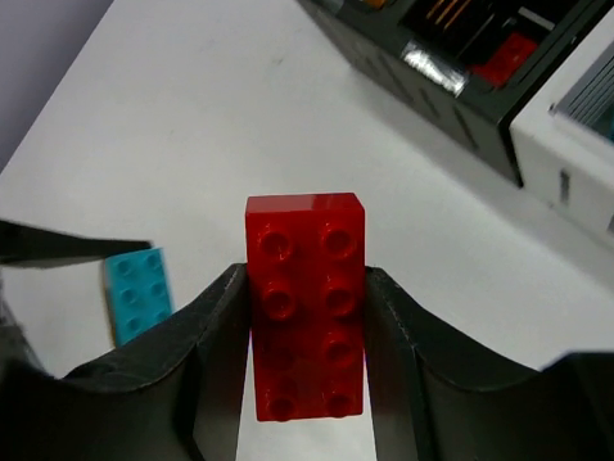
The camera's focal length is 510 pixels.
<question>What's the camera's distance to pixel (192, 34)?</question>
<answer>54.9 cm</answer>
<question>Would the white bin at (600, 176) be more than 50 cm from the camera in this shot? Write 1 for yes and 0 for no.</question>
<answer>0</answer>
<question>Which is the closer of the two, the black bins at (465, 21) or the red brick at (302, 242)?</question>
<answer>The red brick</answer>
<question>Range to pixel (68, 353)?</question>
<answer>54.2 cm</answer>
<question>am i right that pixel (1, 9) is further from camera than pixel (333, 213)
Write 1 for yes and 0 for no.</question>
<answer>1</answer>
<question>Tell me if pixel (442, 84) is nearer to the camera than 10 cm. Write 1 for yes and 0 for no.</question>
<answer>0</answer>
